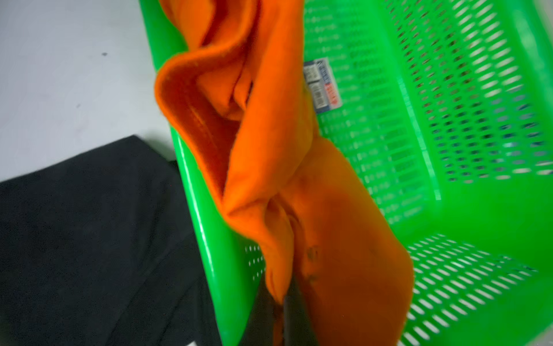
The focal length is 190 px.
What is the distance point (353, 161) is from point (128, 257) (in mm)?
192

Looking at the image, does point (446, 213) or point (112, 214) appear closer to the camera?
point (112, 214)

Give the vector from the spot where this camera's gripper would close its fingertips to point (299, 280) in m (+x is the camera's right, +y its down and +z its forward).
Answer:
(0.011, -0.001, 0.000)

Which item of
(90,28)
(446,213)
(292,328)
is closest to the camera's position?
(292,328)

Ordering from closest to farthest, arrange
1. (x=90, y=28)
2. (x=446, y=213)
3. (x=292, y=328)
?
(x=292, y=328), (x=90, y=28), (x=446, y=213)

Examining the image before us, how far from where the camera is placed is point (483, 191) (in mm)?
182

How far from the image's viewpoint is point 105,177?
12.3 cm

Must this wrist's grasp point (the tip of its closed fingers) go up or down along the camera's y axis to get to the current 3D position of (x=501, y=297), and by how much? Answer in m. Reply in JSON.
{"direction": "down", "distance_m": 0.034}

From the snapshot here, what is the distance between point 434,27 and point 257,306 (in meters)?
0.266

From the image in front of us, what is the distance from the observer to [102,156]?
0.127 metres

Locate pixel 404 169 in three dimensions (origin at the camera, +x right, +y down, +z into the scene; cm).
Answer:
(13.7, -0.2, 20.7)

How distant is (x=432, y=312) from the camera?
0.135 meters

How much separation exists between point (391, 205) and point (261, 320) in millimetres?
181

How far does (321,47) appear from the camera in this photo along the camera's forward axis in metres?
0.197

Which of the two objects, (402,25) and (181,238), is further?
(402,25)

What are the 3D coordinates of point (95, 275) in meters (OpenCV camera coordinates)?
(-0.105, 0.057, 0.113)

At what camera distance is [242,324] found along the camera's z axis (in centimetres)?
9.8

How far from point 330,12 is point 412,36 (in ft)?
0.292

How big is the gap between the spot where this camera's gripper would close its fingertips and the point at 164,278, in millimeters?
81

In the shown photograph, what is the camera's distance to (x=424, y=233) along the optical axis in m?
0.200

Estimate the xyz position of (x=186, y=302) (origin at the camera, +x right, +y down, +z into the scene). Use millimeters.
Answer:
(-60, 82, 129)

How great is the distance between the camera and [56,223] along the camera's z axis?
110 millimetres

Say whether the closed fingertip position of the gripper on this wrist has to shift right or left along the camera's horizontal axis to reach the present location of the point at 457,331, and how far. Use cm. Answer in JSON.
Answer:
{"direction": "right", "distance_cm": 11.5}

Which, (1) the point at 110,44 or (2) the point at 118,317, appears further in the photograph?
(1) the point at 110,44

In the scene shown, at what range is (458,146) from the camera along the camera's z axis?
19.3 centimetres

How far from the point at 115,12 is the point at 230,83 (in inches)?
6.04

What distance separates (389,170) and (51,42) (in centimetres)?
29.3
